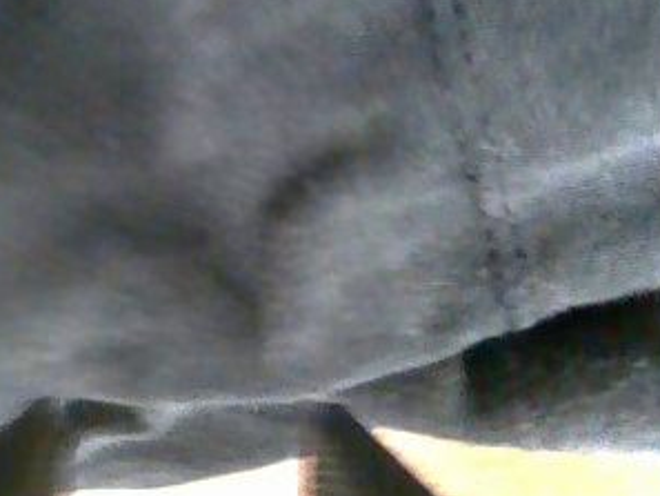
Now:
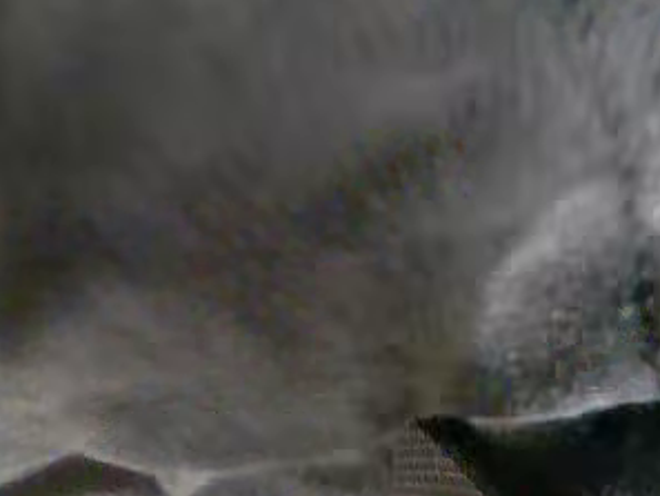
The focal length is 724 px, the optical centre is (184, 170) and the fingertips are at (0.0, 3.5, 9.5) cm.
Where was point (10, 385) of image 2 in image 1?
[32, 338]
